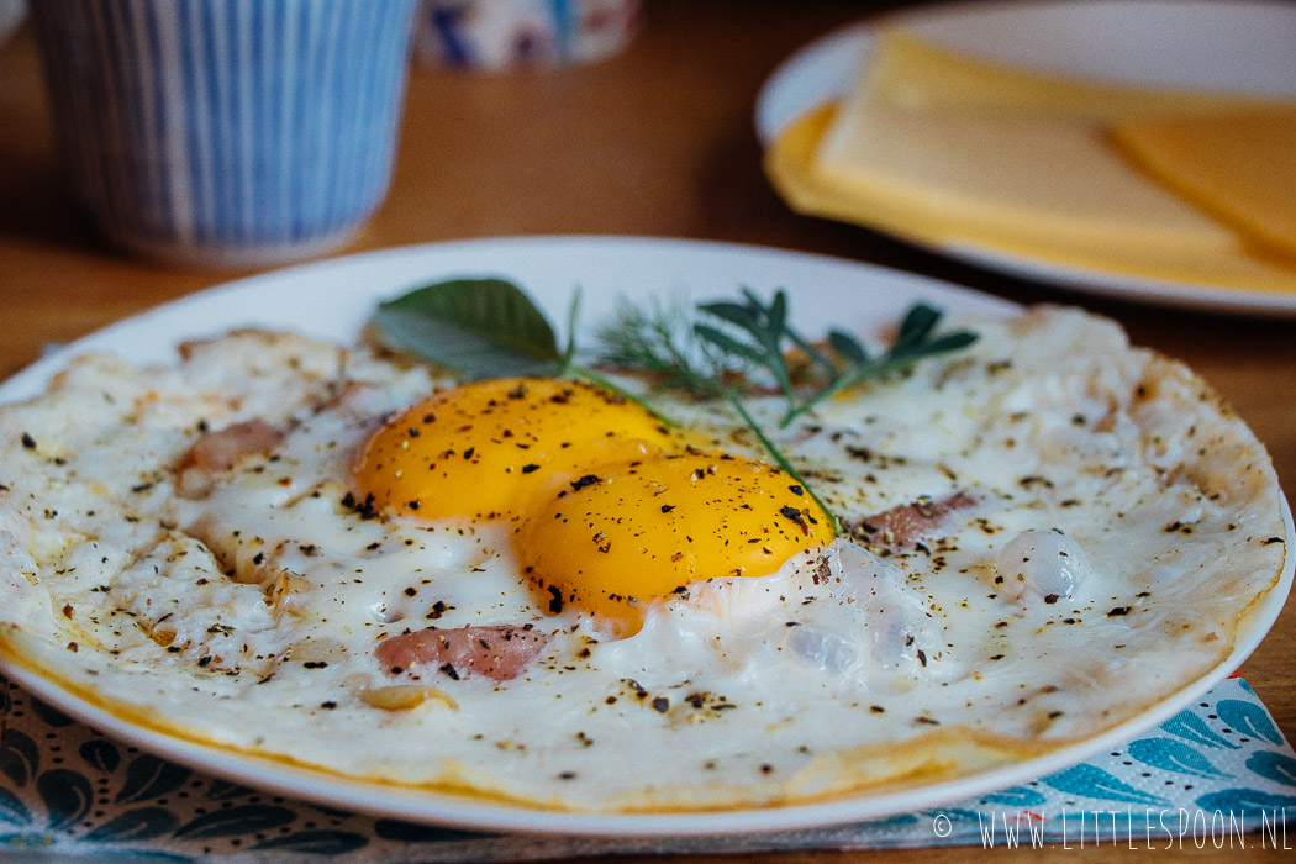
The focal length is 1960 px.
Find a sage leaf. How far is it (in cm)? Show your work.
Position in the image: (472, 330)
Opposite edges: (374, 311), (556, 344)
Size in the image = √((556 − 374)² + (344 − 311)²) = 185 px
Physical size ≈ 3.0 cm
Depth = focal length × physical size / size in the image = 1960 × 3.0 / 185 = 31.8 cm
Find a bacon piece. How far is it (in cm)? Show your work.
Position in the image: (464, 651)
Opposite edges: (373, 652), (543, 648)
Size in the image = √((543 − 373)² + (652 − 648)²) = 170 px
Physical size ≈ 2.1 cm
Depth = focal length × physical size / size in the image = 1960 × 2.1 / 170 = 24.2 cm
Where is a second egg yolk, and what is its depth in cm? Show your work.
Position in the image: (500, 446)
Opposite edges: (356, 474), (653, 417)
Size in the image = √((653 − 356)² + (474 − 417)²) = 302 px
Physical size ≈ 4.2 cm
Depth = focal length × physical size / size in the image = 1960 × 4.2 / 302 = 27.3 cm
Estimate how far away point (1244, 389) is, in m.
0.34
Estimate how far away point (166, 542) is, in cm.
26.6
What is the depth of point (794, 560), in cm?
25.8
